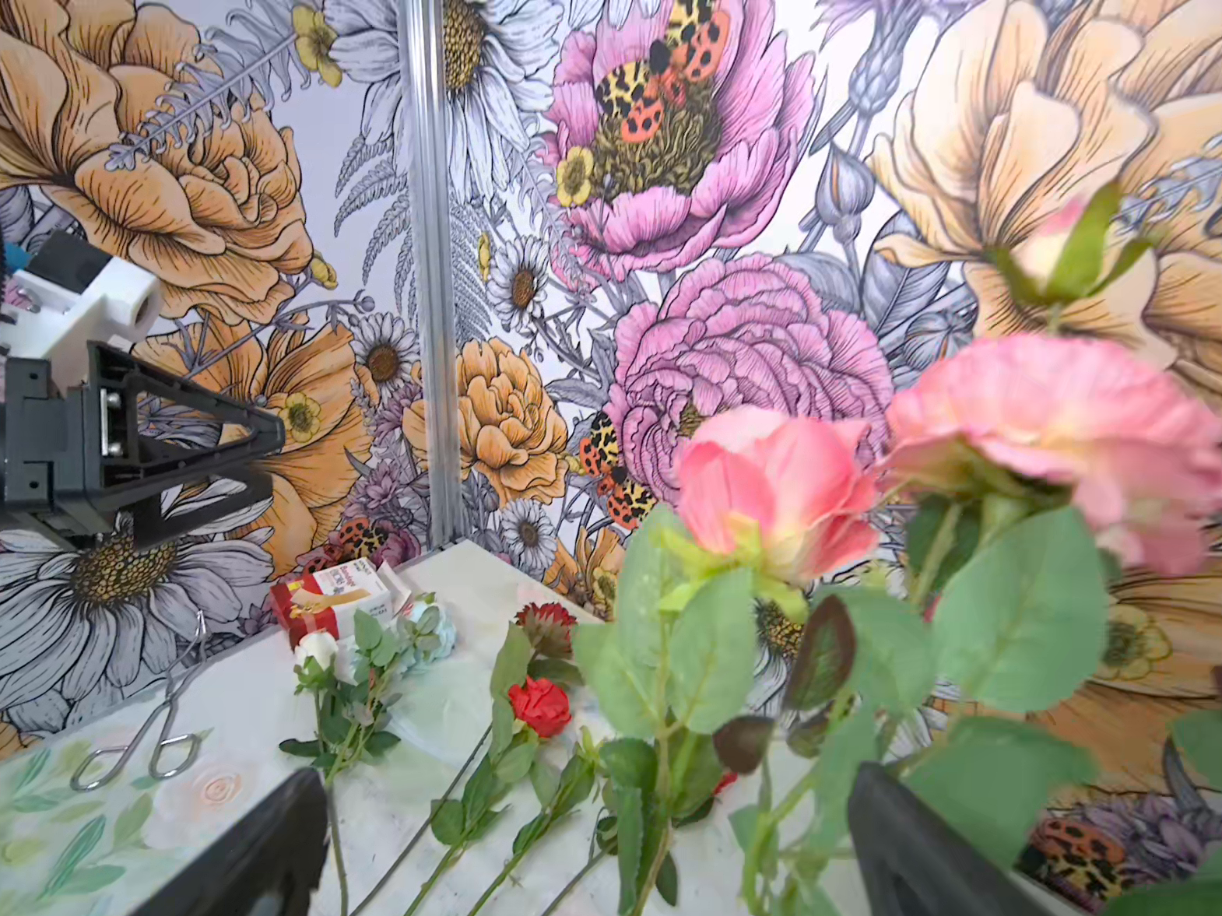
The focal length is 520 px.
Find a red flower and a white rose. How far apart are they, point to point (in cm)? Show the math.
Red flower: pixel (539, 702), depth ≈ 58.2 cm
White rose: pixel (315, 647), depth ≈ 61.9 cm
Offset across the image ≈ 27.2 cm
Depth offset = 61.9 - 58.2 = 3.7 cm
Straight-line distance = √(offset across the image² + depth offset²) = √(27.2² + 3.7²) = 27.5 cm
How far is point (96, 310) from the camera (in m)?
0.26
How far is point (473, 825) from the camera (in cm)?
49.9
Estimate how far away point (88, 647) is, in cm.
59.3
